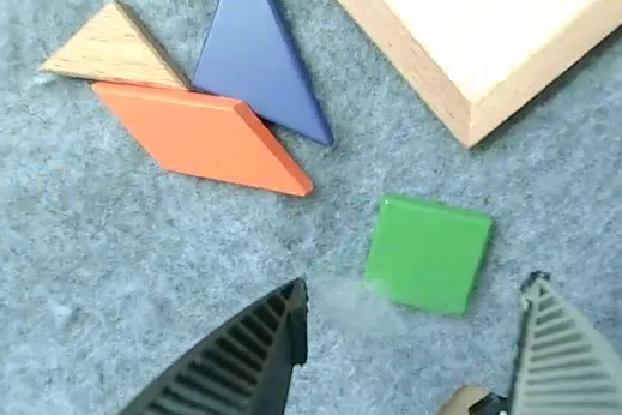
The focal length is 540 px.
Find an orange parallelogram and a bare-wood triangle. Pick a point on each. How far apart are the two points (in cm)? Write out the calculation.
Orange parallelogram: at (203, 137), depth ~ 16.3 cm
Bare-wood triangle: at (119, 47), depth ~ 16.4 cm
Difference across the image ~ 3.7 cm
Depth difference = 16.4 - 16.3 = 0.1 cm
Distance = sqrt(difference across the image**2 + depth difference**2) = sqrt(3.7**2 + 0.1**2) = 3.7 cm
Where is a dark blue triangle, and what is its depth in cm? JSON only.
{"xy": [258, 47], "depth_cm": 16.0}
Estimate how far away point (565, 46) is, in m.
0.15
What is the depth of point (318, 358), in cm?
19.2
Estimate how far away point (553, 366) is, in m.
0.09
